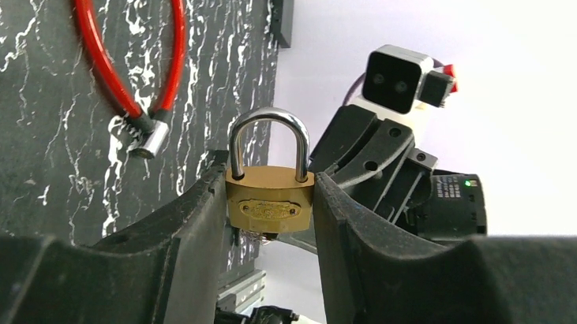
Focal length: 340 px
Question: If the small brass padlock were slid to the steel shackle, which way would it move in the image, down or up? Answer in JSON.
Answer: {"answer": "up"}

Question: Is the small brass padlock narrow enough for a parallel gripper with a 7.7 cm stroke? Answer in JSON.
Answer: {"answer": true}

